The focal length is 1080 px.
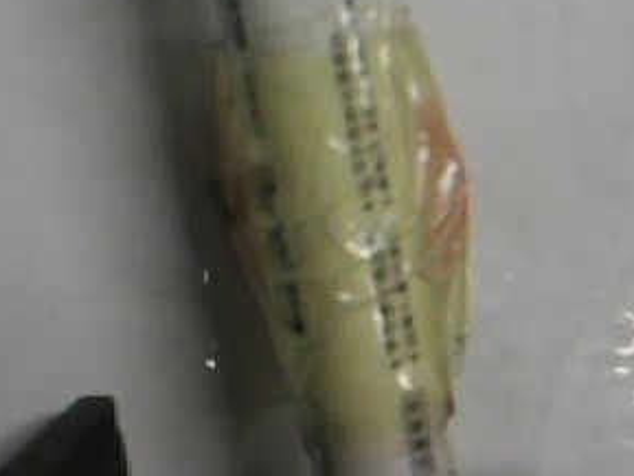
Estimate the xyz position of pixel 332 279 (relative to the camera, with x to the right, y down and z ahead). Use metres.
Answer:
(0.002, 0.004, 0.113)

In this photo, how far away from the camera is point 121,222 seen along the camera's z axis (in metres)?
0.13

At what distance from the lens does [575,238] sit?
0.491 ft

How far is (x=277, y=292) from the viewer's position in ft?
0.38

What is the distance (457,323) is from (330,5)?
0.04 metres

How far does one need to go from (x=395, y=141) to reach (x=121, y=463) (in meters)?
0.04

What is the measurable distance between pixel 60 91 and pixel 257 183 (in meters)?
0.03

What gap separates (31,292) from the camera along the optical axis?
0.426 ft

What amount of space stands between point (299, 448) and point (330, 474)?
23mm

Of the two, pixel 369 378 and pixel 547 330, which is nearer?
pixel 369 378

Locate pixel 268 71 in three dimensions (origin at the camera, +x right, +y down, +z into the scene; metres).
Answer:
(-0.005, -0.017, 0.111)

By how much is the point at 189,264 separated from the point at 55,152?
0.02m

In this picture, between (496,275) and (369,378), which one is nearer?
(369,378)

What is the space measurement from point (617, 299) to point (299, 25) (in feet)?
0.23

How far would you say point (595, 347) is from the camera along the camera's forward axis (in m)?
0.15

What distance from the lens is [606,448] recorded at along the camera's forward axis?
154 mm

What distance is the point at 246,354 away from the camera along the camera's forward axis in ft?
0.45

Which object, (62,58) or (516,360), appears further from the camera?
(516,360)

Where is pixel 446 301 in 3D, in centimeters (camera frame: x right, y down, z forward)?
(1.5, 0.7, 12.7)

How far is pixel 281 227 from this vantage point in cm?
11.3

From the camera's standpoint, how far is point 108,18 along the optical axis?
5.07 inches
